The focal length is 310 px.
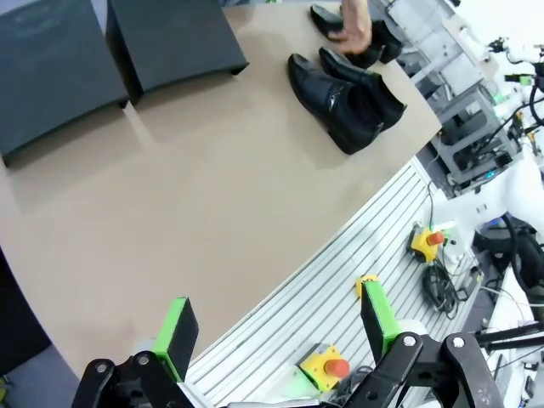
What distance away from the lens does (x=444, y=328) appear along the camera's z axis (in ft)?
2.75

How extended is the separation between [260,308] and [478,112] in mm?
3017

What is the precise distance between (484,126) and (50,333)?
296.5 centimetres

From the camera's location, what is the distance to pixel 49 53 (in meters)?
0.33

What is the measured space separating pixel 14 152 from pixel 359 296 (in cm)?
76.0

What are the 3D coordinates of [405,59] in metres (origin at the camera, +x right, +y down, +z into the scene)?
(1.623, -1.847, 3.272)

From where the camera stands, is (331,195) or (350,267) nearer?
(331,195)

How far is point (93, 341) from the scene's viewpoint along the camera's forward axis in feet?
1.09

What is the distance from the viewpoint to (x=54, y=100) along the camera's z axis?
33.4cm

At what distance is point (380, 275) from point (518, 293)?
772mm

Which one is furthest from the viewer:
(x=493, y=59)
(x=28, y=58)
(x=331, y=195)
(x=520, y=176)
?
(x=493, y=59)

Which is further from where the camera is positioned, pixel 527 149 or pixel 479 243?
pixel 479 243

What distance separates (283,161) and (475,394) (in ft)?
1.74

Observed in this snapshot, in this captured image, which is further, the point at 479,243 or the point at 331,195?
the point at 479,243

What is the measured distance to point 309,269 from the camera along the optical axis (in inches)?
27.11

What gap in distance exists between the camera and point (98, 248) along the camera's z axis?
1.236 ft

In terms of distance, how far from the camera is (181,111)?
0.51 m

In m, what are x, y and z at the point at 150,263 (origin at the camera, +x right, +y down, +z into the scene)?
(-0.174, 0.076, 0.405)

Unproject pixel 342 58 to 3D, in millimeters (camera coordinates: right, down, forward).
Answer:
(192, -429, 792)

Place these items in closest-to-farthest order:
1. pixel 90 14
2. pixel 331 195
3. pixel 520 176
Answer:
1. pixel 90 14
2. pixel 331 195
3. pixel 520 176

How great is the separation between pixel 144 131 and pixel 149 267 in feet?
0.72

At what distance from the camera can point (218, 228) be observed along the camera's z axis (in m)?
0.47

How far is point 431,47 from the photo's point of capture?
131.30 inches
